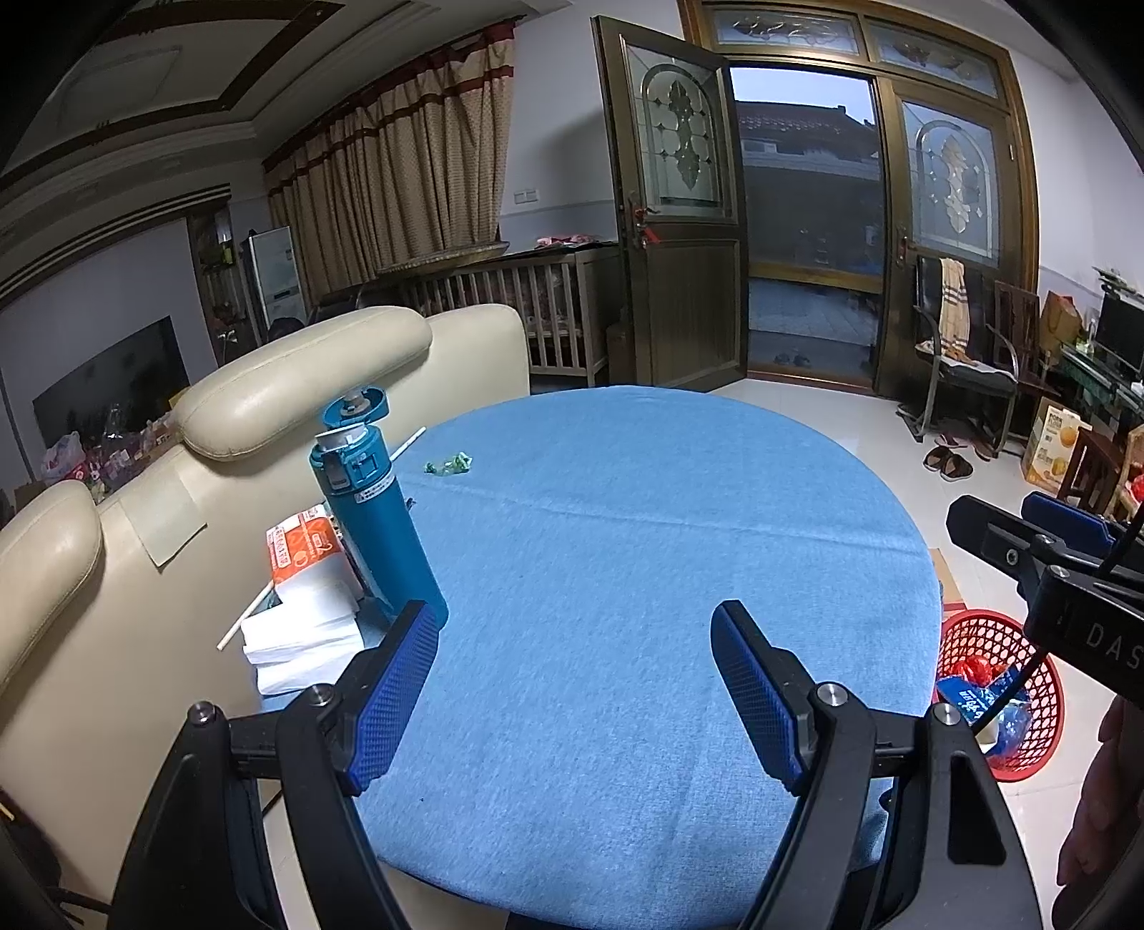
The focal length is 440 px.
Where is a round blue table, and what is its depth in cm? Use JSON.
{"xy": [643, 537], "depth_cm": 50.1}
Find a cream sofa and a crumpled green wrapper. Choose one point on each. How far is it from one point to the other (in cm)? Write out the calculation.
Cream sofa: pixel (237, 400), depth ~ 45.1 cm
Crumpled green wrapper: pixel (447, 466), depth ~ 68.4 cm
Difference in the image plane ~ 26.1 cm
Depth difference = 68.4 - 45.1 = 23.3 cm
Distance = sqrt(difference in the image plane**2 + depth difference**2) = sqrt(26.1**2 + 23.3**2) = 35.0 cm
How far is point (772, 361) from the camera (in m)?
2.774
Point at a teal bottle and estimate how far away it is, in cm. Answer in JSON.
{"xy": [376, 516], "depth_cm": 30.6}
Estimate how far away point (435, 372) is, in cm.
85.2
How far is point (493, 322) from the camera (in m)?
1.032
